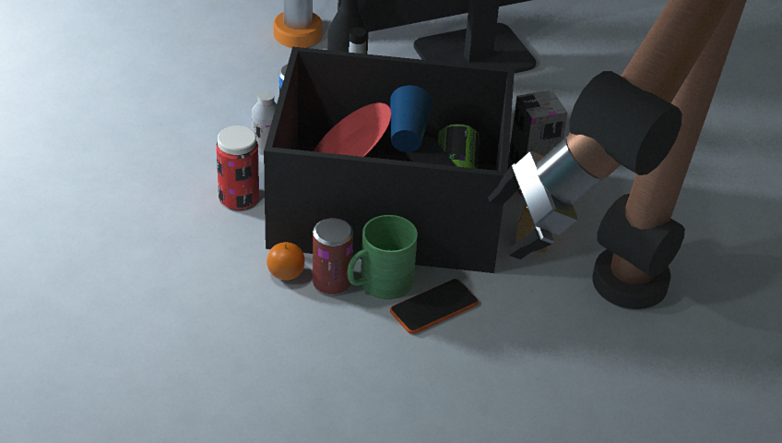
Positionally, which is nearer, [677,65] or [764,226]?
[677,65]

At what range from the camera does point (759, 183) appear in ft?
8.645

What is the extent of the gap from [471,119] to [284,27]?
0.530 meters

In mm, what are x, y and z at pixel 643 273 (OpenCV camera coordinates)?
(424, 87, 2348)

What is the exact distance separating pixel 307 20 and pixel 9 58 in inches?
23.83

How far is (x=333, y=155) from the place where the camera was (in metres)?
2.291

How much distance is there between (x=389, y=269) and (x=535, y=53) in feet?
2.618

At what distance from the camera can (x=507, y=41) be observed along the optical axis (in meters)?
2.925

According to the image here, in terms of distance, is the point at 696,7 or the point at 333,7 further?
the point at 333,7

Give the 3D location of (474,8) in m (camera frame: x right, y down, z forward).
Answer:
(0.166, -0.422, 2.776)

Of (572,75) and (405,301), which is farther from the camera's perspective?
(572,75)

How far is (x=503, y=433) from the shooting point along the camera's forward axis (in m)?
2.157

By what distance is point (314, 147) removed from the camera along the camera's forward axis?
8.687ft

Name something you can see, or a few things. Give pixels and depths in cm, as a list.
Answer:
- plate (357, 131): 250.6 cm
- cup (408, 117): 239.1 cm

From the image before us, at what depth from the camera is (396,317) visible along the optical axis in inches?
91.36

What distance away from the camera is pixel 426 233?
2.375 metres

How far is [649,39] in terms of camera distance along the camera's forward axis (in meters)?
1.875

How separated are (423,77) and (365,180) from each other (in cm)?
29.7
